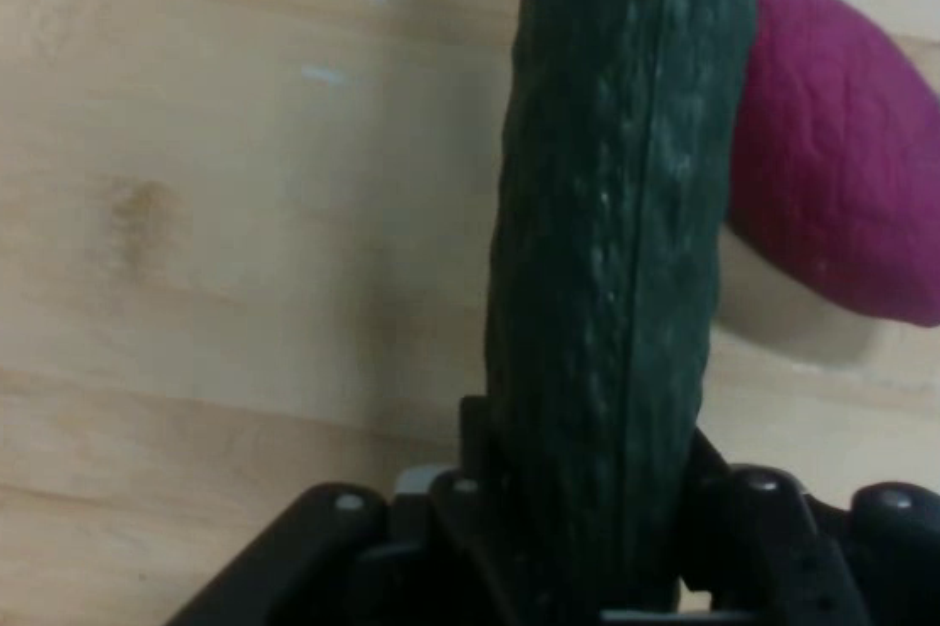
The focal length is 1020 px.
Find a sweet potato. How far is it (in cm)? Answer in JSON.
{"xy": [851, 176], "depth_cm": 19.3}
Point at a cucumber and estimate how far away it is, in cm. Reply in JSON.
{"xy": [622, 227], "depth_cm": 13.3}
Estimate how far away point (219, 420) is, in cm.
21.8
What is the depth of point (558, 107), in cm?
13.6
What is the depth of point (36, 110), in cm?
23.3
